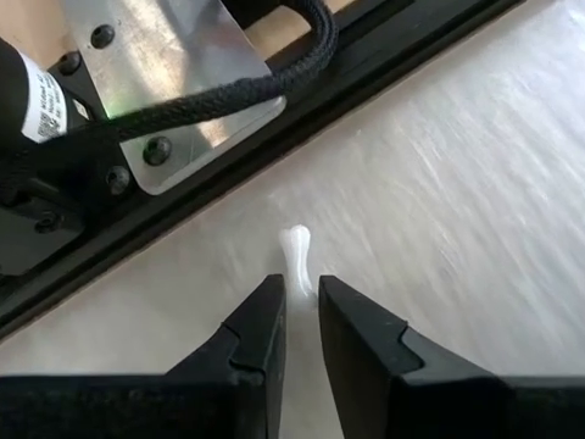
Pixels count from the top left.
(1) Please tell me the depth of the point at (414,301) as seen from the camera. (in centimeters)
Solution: 11.3 centimeters
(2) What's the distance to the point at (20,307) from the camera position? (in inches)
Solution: 5.2 inches
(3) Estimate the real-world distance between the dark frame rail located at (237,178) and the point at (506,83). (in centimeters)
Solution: 8.7 centimeters
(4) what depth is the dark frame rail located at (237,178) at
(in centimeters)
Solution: 13.1 centimeters
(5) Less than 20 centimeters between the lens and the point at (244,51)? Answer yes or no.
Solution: Yes
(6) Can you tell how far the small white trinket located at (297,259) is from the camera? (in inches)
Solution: 4.8 inches
